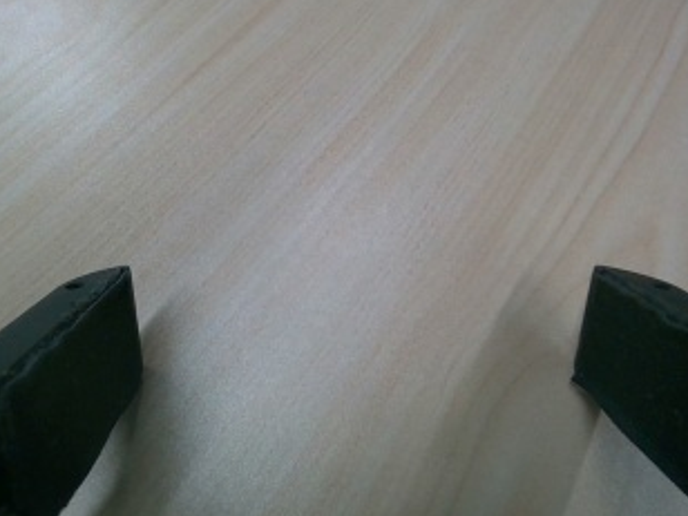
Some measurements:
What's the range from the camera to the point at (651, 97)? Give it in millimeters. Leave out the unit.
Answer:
143
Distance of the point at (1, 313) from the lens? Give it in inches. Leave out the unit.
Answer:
4.0
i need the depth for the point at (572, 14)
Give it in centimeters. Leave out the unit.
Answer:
15.8
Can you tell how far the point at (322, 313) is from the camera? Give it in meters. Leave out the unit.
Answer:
0.107
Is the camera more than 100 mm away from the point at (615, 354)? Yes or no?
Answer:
No.
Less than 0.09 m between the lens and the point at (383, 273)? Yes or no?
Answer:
No.
